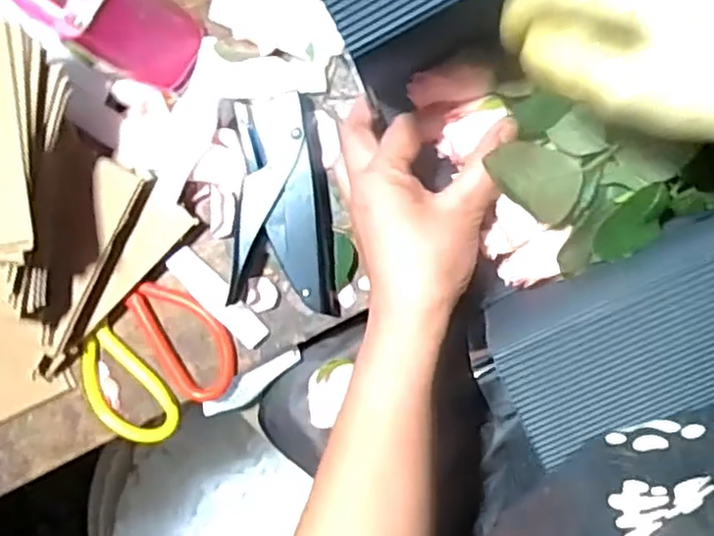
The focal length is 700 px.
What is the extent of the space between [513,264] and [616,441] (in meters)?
0.143

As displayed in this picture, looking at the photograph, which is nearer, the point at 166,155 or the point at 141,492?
the point at 166,155

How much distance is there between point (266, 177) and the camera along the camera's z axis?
0.495 meters

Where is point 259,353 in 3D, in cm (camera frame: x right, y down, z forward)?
(-7.1, 6.3, 52.6)

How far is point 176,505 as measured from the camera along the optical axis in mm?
1037

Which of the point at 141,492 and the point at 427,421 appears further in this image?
the point at 141,492

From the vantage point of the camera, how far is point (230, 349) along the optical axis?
0.524 meters

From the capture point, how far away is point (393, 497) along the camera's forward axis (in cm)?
36.3

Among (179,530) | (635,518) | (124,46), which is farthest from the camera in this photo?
(179,530)

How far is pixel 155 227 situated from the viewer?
0.514m

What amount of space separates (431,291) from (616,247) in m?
0.111

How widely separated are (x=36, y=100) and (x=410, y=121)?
228 mm

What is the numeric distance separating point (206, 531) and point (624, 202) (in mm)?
859

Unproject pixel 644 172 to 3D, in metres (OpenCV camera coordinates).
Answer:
(0.164, -0.054, 0.385)

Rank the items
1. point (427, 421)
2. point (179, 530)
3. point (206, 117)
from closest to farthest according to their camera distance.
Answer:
point (427, 421)
point (206, 117)
point (179, 530)

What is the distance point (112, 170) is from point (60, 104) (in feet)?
0.201

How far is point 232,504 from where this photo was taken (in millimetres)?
1029

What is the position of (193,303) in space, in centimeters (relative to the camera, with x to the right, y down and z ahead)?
(-11.8, 2.6, 52.4)

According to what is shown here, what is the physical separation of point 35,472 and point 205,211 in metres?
0.246

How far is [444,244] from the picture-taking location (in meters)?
0.380

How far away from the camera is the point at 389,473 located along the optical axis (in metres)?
0.364

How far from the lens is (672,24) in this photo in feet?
0.826

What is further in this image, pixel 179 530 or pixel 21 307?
pixel 179 530
